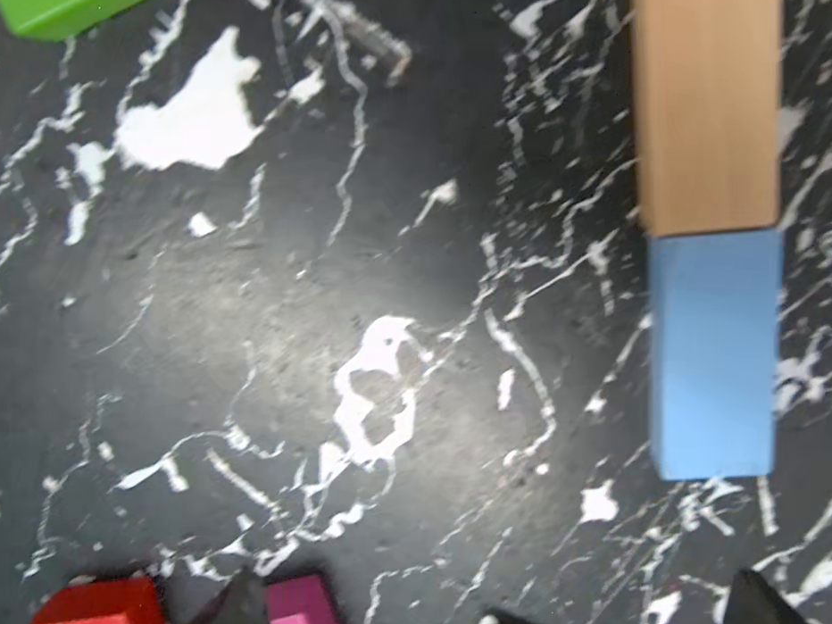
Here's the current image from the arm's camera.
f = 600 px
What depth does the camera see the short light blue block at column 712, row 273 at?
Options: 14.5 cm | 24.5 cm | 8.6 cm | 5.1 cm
14.5 cm
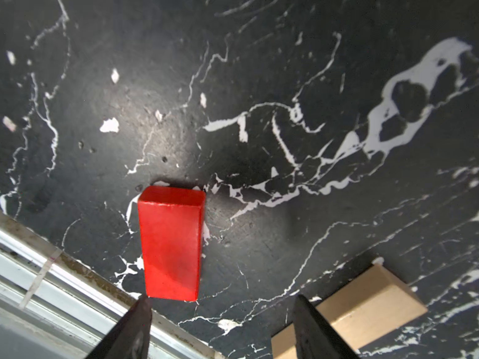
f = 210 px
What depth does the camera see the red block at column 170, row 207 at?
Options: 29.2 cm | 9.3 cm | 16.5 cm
9.3 cm
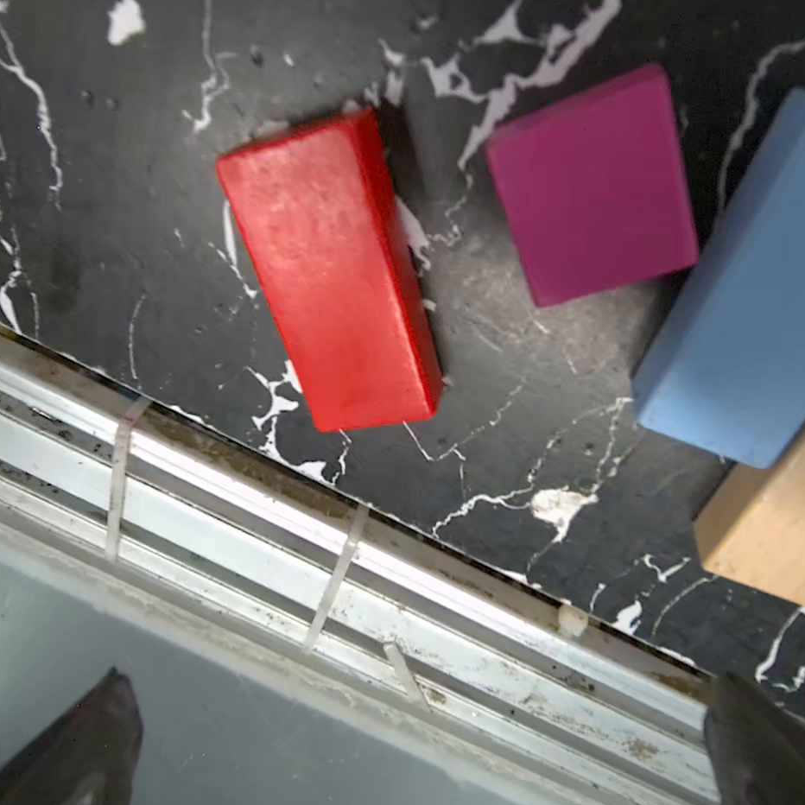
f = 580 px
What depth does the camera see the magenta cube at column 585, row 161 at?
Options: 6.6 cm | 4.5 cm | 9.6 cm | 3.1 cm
9.6 cm
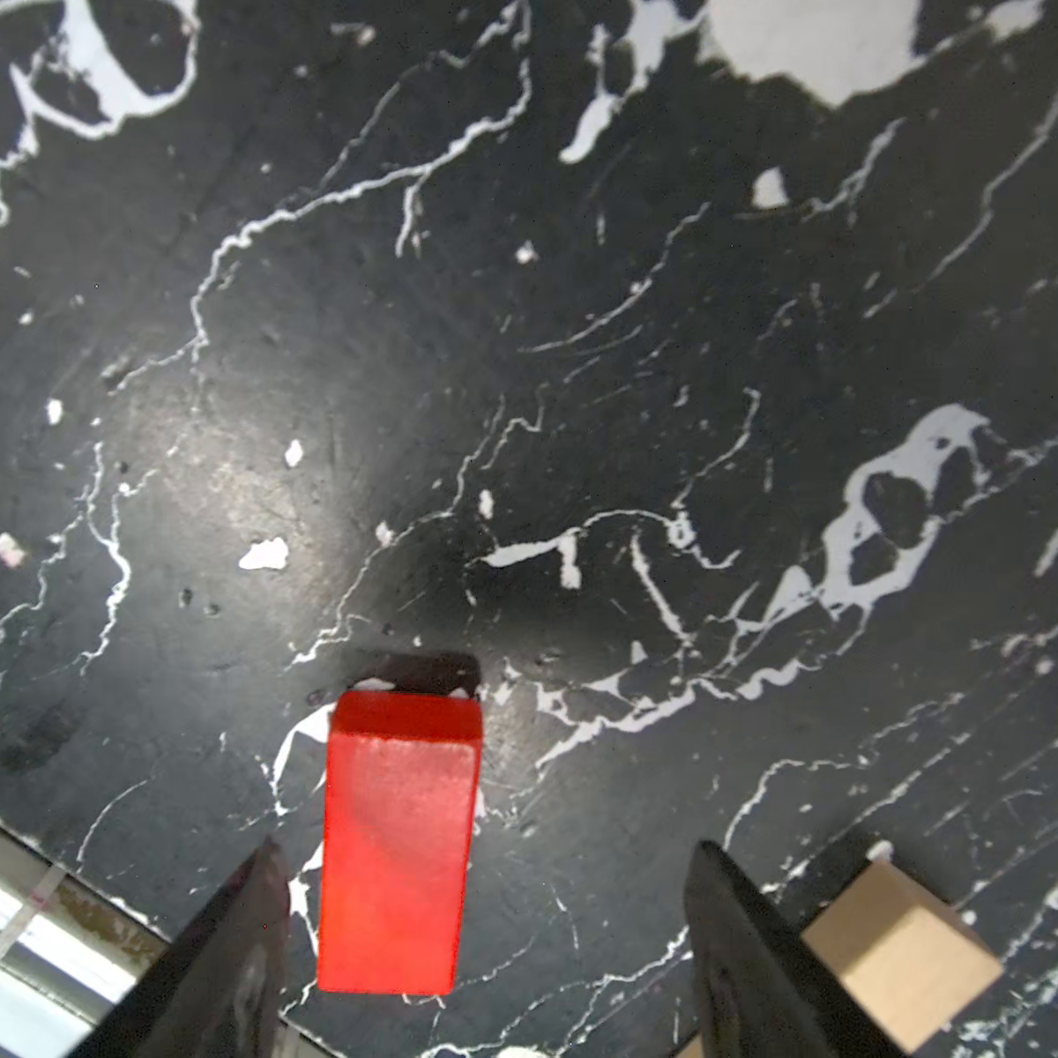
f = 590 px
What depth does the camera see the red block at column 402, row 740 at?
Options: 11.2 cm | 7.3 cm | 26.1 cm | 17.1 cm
11.2 cm
